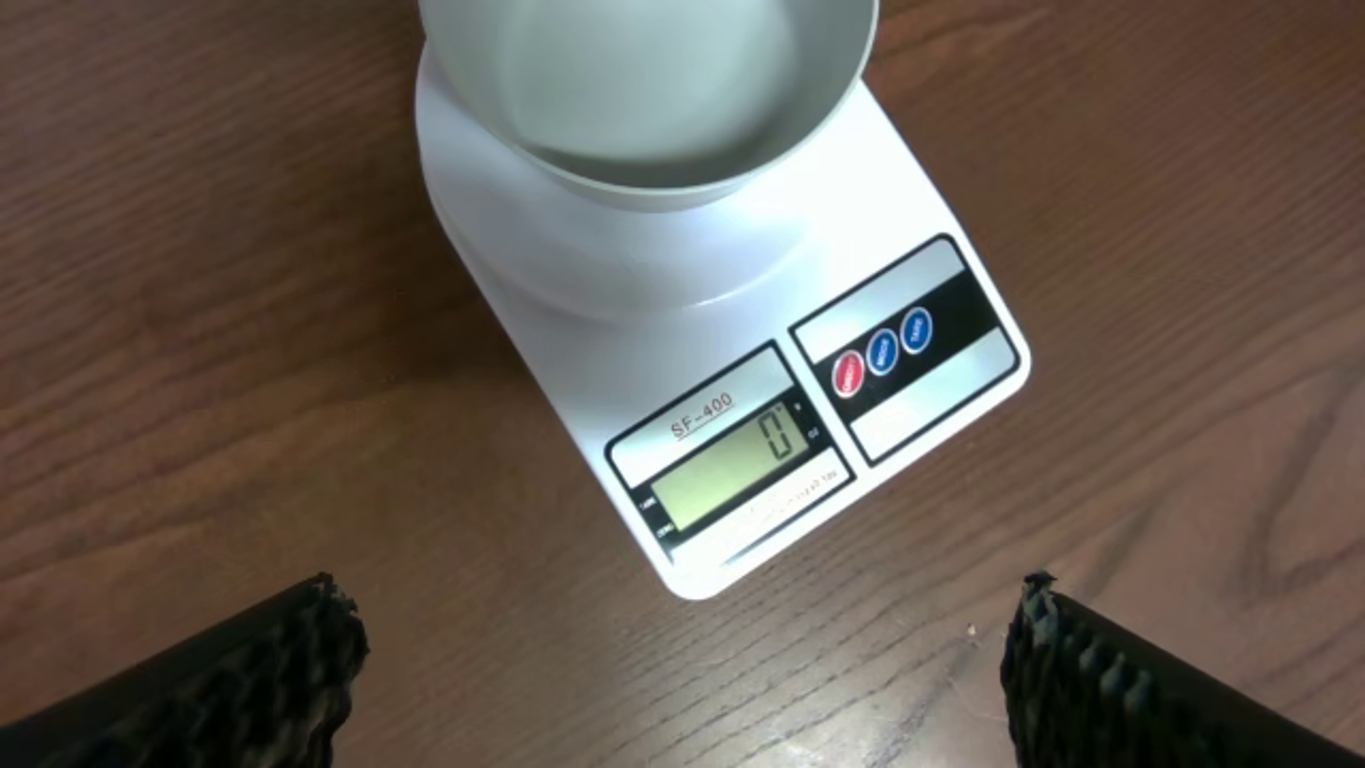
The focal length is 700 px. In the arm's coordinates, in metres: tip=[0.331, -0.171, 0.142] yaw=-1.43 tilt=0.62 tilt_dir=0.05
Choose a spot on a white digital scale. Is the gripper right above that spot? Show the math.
White digital scale: at (764, 338)
Spot straight below the gripper: (655, 552)
Error right in the image: about 0.034 m
Error up in the image: about 0.071 m
Image right, in the arm's axes = (cos(yaw), sin(yaw)) = (cos(-1.43), sin(-1.43)) = (0.140, -0.990)
Image up, in the arm's axes = (-sin(yaw), cos(yaw)) = (0.990, 0.140)
Move = error right * image right + error up * image up = 0.034 * (0.140, -0.990) + 0.071 * (0.990, 0.140) = (0.075, -0.024) m
Goal = tip + move = (0.331, -0.171) + (0.075, -0.024) = (0.406, -0.195) m
Distance to move = sqrt(0.075^2 + (-0.024)^2) = 0.079 m
Lined up (within 0.02 m)? 0.079 >= 0.02, so no
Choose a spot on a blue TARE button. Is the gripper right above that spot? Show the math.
Blue TARE button: at (918, 327)
Spot straight below the gripper: (655, 552)
Error right in the image: about 0.089 m
Error up in the image: about 0.076 m
Image right, in the arm's axes = (cos(yaw), sin(yaw)) = (cos(-1.43), sin(-1.43)) = (0.140, -0.990)
Image up, in the arm's axes = (-sin(yaw), cos(yaw)) = (0.990, 0.140)
Move = error right * image right + error up * image up = 0.089 * (0.140, -0.990) + 0.076 * (0.990, 0.140) = (0.088, -0.077) m
Goal = tip + move = (0.331, -0.171) + (0.088, -0.077) = (0.419, -0.248) m
Distance to move = sqrt(0.088^2 + (-0.077)^2) = 0.117 m
Lined up (within 0.02 m)? 0.117 >= 0.02, so no
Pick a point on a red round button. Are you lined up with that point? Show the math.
Red round button: at (849, 370)
Spot straight below the gripper: (655, 552)
Error right in the image: about 0.064 m
Error up in the image: about 0.062 m
Image right, in the arm's axes = (cos(yaw), sin(yaw)) = (cos(-1.43), sin(-1.43)) = (0.140, -0.990)
Image up, in the arm's axes = (-sin(yaw), cos(yaw)) = (0.990, 0.140)
Move = error right * image right + error up * image up = 0.064 * (0.140, -0.990) + 0.062 * (0.990, 0.140) = (0.070, -0.055) m
Goal = tip + move = (0.331, -0.171) + (0.070, -0.055) = (0.401, -0.226) m
Distance to move = sqrt(0.070^2 + (-0.055)^2) = 0.089 m
Lined up (within 0.02 m)? 0.089 >= 0.02, so no
